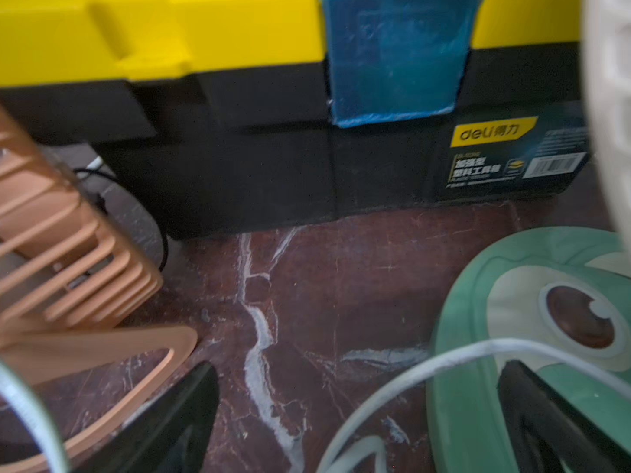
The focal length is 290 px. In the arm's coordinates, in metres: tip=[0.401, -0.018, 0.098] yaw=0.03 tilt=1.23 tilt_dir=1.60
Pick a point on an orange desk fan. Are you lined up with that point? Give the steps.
Orange desk fan: at (48, 275)
Spot straight below the gripper: (361, 427)
Error right in the image ≈ -0.118 m
Error up in the image ≈ 0.030 m
Image right, in the arm's axes = (cos(yaw), sin(yaw)) = (cos(0.03), sin(0.03)) = (1.000, 0.030)
Image up, in the arm's axes = (-sin(yaw), cos(yaw)) = (-0.030, 1.000)
Move = error right × image right + error up × image up = -0.118 × (1.000, 0.030) + 0.030 × (-0.030, 1.000) = (-0.119, 0.026) m
Goal = tip + move = (0.401, -0.018) + (-0.119, 0.026) = (0.282, 0.008) m
Length of the move = √((-0.119)² + 0.026²) = 0.122 m
Lined up (within 0.02 m)? 0.122 ≥ 0.02, so no
